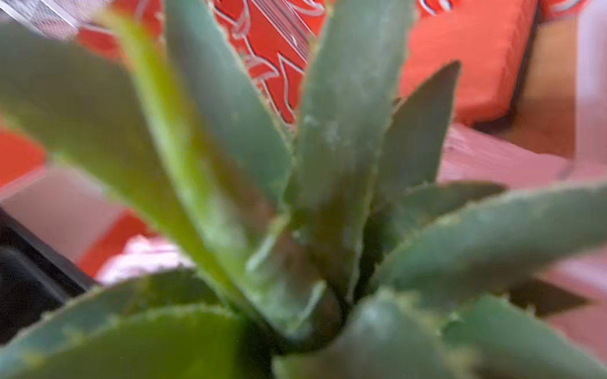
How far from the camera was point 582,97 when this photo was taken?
0.765 feet

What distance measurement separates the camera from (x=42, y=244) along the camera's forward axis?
6.39 inches

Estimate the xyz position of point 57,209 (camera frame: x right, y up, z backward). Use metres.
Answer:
(-0.108, -0.006, -0.185)

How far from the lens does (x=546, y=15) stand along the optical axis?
44.2 cm

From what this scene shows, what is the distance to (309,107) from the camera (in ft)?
0.227

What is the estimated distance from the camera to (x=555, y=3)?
0.428m

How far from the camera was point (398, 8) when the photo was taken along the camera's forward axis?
0.063 meters

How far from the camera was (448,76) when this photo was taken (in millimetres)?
92

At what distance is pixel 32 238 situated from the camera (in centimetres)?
16.3

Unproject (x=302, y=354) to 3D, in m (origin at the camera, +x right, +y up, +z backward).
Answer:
(0.000, -0.025, -0.072)

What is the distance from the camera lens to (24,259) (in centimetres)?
16.0

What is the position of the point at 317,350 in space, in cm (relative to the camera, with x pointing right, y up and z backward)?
(0.3, -2.5, -7.3)
